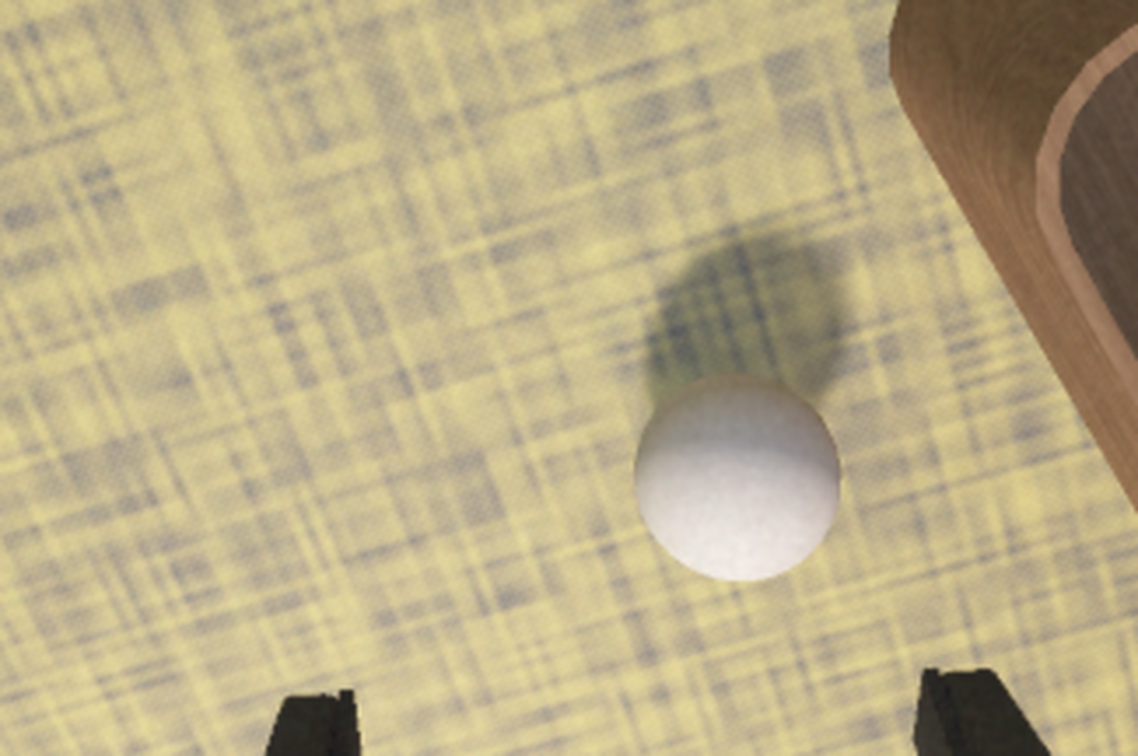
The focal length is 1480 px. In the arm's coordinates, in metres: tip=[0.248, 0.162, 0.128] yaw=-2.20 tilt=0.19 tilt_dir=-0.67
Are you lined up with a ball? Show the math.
Ball: pixel (737, 477)
Where the gripper would land: (558, 196)
Gap right in the image ~ 0.029 m
Gap up in the image ~ -0.043 m
Image right, in the arm's axes = (cos(yaw), sin(yaw)) = (cos(-2.20), sin(-2.20)) = (-0.589, -0.808)
Image up, in the arm's axes = (-sin(yaw), cos(yaw)) = (0.808, -0.589)
Move = gap right * image right + gap up * image up = 0.029 * (-0.589, -0.808) + (-0.043) * (0.808, -0.589) = (-0.052, 0.002) m
New position = tip + move = (0.248, 0.162) + (-0.052, 0.002) = (0.196, 0.164) m
Distance to move = sqrt((-0.052)**2 + 0.002**2) = 0.052 m
Lined up (within 0.02 m)? 0.052 >= 0.02, so no
